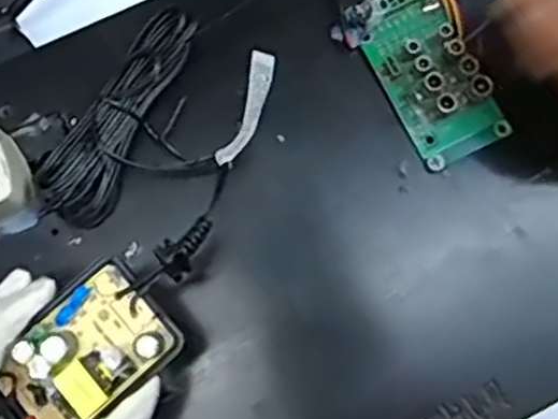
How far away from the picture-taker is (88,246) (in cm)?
31.8

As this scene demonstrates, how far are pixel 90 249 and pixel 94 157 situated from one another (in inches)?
1.63

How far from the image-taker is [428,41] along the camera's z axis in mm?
325

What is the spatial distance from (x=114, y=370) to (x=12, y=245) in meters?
0.10

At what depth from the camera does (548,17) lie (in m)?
0.24

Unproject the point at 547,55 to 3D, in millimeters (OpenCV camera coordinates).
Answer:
(93, -53, 257)

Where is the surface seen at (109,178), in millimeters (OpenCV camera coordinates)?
(-69, -13, 309)

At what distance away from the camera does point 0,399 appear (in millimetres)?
254

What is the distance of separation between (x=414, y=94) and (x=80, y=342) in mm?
168

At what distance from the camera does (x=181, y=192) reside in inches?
12.84

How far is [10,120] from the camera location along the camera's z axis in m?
0.33

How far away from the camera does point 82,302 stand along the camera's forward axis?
253mm

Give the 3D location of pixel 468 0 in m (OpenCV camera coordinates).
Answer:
(0.090, -0.099, 0.352)

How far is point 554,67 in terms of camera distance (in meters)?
0.26

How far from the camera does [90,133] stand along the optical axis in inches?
11.71
